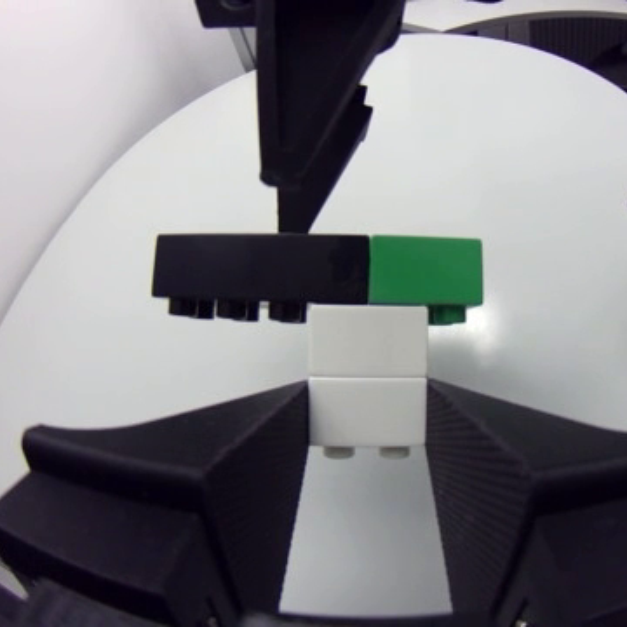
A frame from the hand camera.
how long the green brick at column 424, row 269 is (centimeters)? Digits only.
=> 3.2
